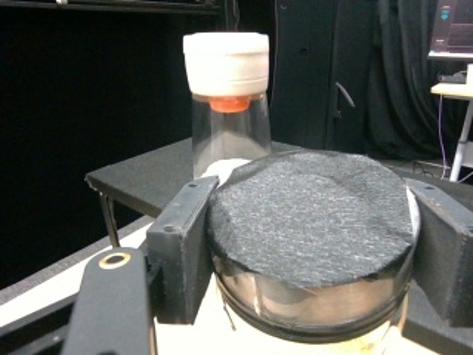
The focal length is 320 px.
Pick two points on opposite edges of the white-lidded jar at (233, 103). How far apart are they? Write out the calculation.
Real size ≈ 5.0 cm
Opposite edges: (193, 105), (266, 103)
Apparent size = √((266 − 193)² + (105 − 103)²) = 73 px
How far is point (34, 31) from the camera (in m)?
0.956
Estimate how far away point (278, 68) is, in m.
1.738
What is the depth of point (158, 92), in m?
1.401
